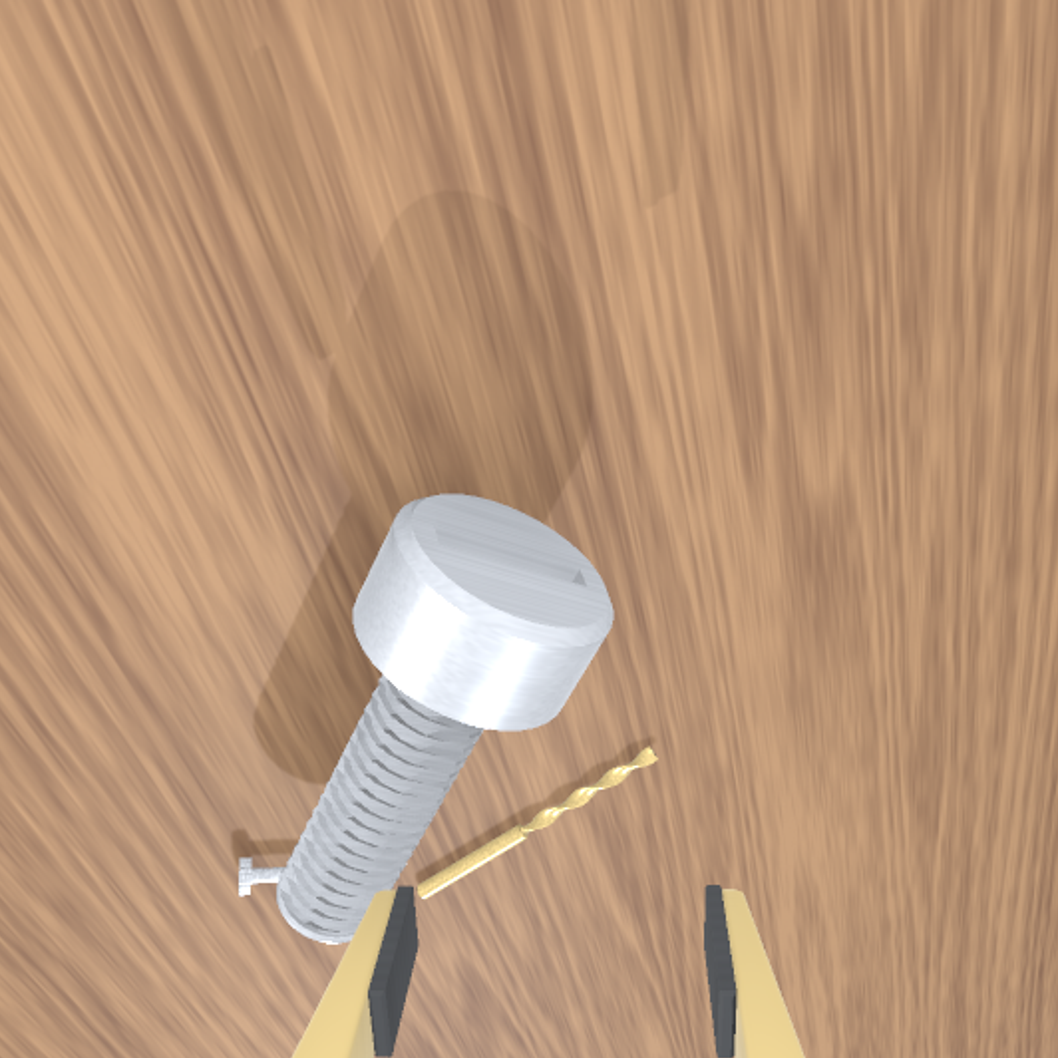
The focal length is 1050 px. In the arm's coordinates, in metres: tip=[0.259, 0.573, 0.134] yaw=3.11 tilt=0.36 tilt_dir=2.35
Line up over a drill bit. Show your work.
Drill bit: pixel (524, 830)
Where the gripper would land: (491, 661)
Gap right in the picture ~ 0.003 m
Gap up in the picture ~ -0.047 m
Picture right, in the arm's axes = (cos(yaw), sin(yaw)) = (cos(3.11), sin(3.11)) = (-1.000, 0.032)
Picture up, in the arm's axes = (-sin(yaw), cos(yaw)) = (-0.032, -1.000)
Move = gap right * picture right + gap up * picture up = 0.003 * (-1.000, 0.032) + (-0.047) * (-0.032, -1.000) = (-0.001, 0.047) m
Goal = tip + move = (0.259, 0.573) + (-0.001, 0.047) = (0.258, 0.620) m
Distance to move = sqrt((-0.001)**2 + 0.047**2) = 0.047 m
Already lined up (within 0.02 m)? 0.047 >= 0.02, so no
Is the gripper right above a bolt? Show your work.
Bolt: pixel (462, 651)
Where the gripper would land: (491, 661)
Gap right in the picture ~ -0.008 m
Gap up in the picture ~ 0.035 m
Picture right, in the arm's axes = (cos(yaw), sin(yaw)) = (cos(3.11), sin(3.11)) = (-1.000, 0.032)
Picture up, in the arm's axes = (-sin(yaw), cos(yaw)) = (-0.032, -1.000)
Move = gap right * picture right + gap up * picture up = -0.008 * (-1.000, 0.032) + 0.035 * (-0.032, -1.000) = (0.007, -0.035) m
Goal = tip + move = (0.259, 0.573) + (0.007, -0.035) = (0.266, 0.538) m
Distance to move = sqrt(0.007**2 + (-0.035)**2) = 0.036 m
Lined up (within 0.02 m)? 0.036 >= 0.02, so no
